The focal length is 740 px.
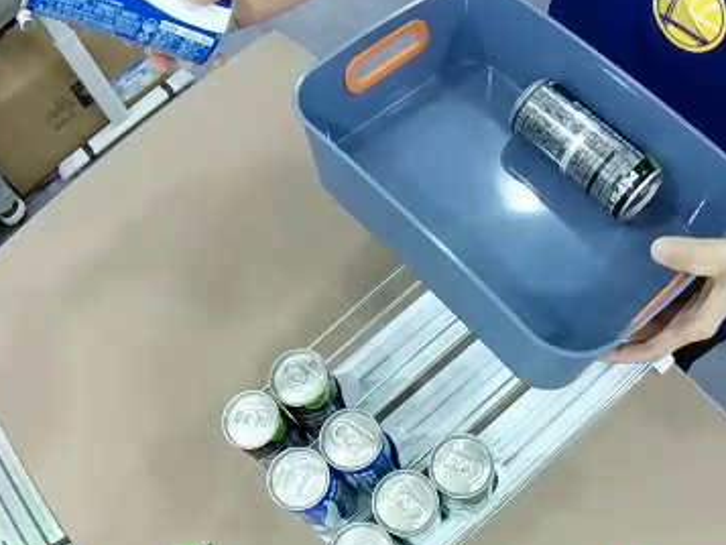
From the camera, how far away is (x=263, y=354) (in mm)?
773

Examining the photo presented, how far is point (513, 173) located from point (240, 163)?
0.421m

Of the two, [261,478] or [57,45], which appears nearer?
[261,478]

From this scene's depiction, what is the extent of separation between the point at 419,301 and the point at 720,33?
1.323 ft

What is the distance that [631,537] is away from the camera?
62.6cm

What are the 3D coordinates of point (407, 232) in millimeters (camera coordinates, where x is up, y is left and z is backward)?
(27, -30, -488)

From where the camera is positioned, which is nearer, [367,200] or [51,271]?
[367,200]

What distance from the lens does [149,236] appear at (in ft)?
2.844

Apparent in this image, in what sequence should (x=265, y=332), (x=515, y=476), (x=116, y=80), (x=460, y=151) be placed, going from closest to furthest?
(x=460, y=151) → (x=515, y=476) → (x=265, y=332) → (x=116, y=80)

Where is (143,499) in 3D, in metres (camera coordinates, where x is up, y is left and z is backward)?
(-0.234, 0.235, -0.722)

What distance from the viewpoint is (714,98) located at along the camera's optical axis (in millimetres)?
550

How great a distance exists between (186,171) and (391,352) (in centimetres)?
36.4

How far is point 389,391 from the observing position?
72.6 centimetres

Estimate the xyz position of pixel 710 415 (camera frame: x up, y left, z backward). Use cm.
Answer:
(-13.7, -34.8, -66.4)

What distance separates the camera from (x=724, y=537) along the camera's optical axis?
0.609m

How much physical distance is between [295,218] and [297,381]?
0.273 meters

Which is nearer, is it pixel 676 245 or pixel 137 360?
pixel 676 245

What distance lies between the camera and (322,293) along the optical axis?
31.24 inches

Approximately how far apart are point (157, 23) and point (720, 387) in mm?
1467

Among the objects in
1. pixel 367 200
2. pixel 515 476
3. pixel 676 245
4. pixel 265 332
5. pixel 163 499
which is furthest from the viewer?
pixel 265 332

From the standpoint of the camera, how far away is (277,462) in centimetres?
57.3

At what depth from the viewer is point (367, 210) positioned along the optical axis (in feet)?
1.784

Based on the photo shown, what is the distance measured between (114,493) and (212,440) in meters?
0.126
